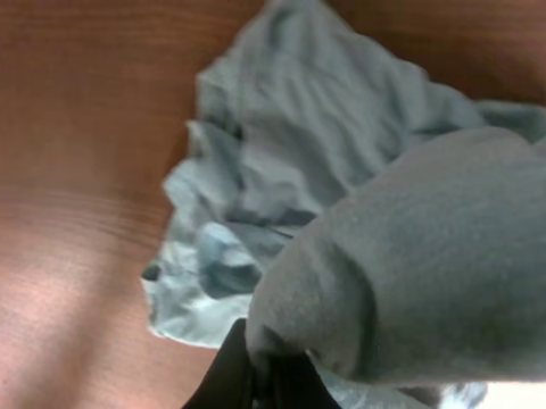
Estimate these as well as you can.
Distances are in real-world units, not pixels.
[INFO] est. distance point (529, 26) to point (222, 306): 25.8 centimetres
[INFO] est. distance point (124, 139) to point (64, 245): 12.4 centimetres
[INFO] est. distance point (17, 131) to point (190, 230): 20.5 centimetres
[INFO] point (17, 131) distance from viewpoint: 32.4 centimetres
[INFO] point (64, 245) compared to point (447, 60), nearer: Point (447, 60)
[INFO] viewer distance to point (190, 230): 25.5 centimetres
